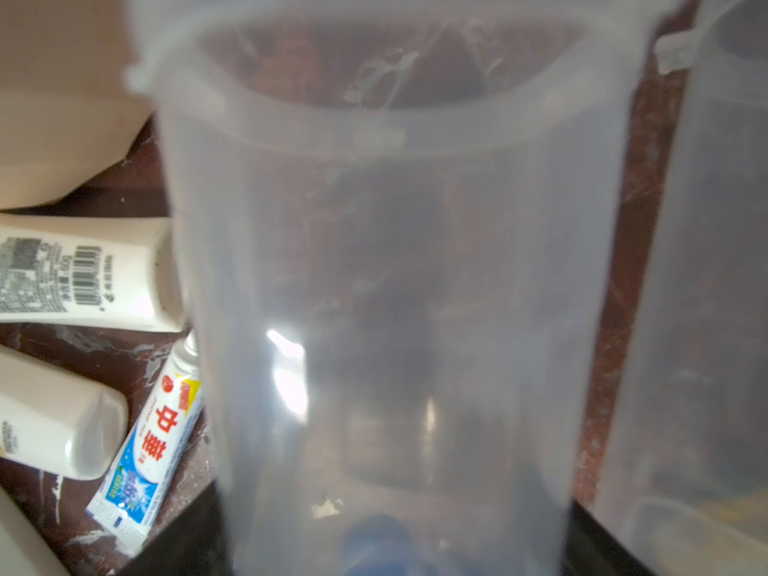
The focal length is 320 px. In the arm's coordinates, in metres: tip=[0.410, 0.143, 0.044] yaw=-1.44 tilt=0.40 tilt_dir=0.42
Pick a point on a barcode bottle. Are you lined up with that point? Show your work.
Barcode bottle: at (50, 272)
Going straight down, the gripper lands at: (392, 418)
Error right in the image ≈ -0.116 m
Error up in the image ≈ 0.054 m
Image right, in the arm's axes = (cos(yaw), sin(yaw)) = (cos(-1.44), sin(-1.44)) = (0.130, -0.991)
Image up, in the arm's axes = (-sin(yaw), cos(yaw)) = (0.991, 0.130)
Move = error right × image right + error up × image up = -0.116 × (0.130, -0.991) + 0.054 × (0.991, 0.130) = (0.038, 0.122) m
Target = tip + move = (0.410, 0.143) + (0.038, 0.122) = (0.448, 0.265) m
Distance to move = √(0.038² + 0.122²) = 0.128 m
Lined up (within 0.02 m)? 0.128 ≥ 0.02, so no
